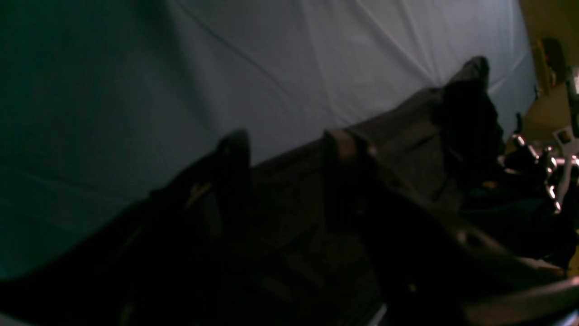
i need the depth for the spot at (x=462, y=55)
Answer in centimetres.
roughly 49.7 cm
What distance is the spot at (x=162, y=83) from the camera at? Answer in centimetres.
roughly 17.3 cm
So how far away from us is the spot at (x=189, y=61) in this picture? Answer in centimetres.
roughly 18.4 cm
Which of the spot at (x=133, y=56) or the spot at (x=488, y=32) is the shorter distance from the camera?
the spot at (x=133, y=56)
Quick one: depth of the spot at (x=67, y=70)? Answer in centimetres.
roughly 14.3 cm
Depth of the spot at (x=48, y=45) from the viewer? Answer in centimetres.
roughly 13.9 cm
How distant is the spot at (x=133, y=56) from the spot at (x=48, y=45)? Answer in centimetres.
roughly 4.2 cm
